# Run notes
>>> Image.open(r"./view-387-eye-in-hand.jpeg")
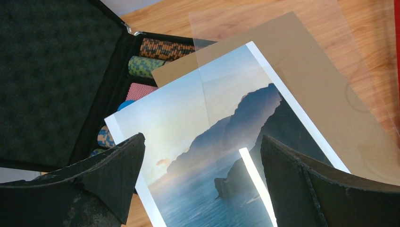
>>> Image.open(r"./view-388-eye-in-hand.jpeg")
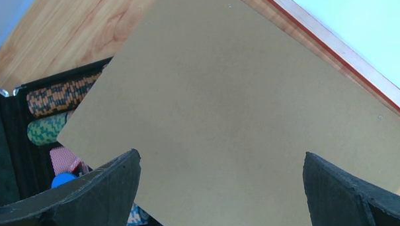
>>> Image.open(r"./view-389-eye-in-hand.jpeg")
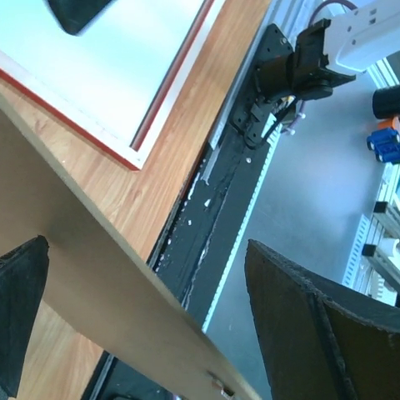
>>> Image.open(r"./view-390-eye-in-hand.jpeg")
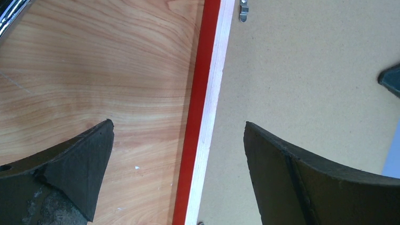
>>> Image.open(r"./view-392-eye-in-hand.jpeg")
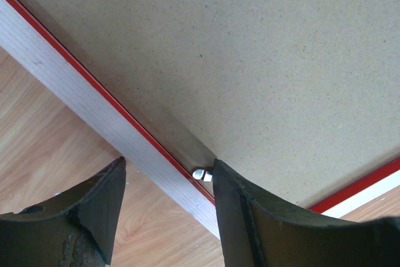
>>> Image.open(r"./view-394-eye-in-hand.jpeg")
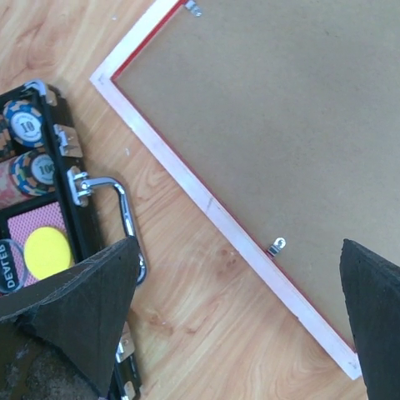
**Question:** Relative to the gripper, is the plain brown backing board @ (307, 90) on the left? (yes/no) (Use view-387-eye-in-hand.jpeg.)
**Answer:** no

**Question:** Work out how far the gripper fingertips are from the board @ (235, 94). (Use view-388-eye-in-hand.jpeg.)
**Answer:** The gap from the gripper tips to the board @ (235, 94) is around 240 millimetres.

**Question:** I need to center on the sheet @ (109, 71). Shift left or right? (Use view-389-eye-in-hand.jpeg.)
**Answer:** With the gripper as reference, the sheet @ (109, 71) sits to the left.

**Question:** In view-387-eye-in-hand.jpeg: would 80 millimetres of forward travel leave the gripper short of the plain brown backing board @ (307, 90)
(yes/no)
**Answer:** yes

